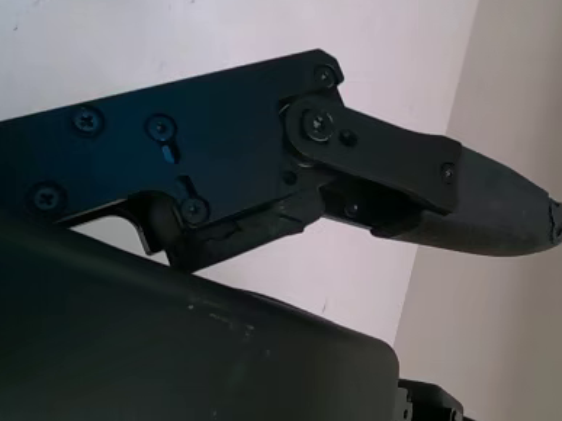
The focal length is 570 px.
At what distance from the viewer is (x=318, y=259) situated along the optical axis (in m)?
0.41

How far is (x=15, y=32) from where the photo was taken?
0.655 feet

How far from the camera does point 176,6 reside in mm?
258

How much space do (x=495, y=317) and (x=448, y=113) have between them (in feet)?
0.97

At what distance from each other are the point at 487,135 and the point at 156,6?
0.70m

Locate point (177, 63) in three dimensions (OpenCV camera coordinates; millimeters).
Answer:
(-45, -66, 262)

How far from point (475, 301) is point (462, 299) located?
1.8cm

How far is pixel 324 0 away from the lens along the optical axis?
36.2cm

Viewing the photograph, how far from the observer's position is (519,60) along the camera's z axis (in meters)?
0.86

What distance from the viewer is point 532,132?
81.2 cm

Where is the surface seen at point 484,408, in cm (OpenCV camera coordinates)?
(25.7, 25.1, 69.7)

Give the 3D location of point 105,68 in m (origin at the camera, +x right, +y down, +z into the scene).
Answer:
(-0.067, -0.055, 0.230)

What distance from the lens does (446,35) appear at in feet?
1.89

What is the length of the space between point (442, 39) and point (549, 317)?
39.1 centimetres

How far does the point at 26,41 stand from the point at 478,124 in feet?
2.50

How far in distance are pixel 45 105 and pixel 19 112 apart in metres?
0.01

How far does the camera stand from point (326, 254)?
0.42 meters

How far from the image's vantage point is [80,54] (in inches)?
8.68
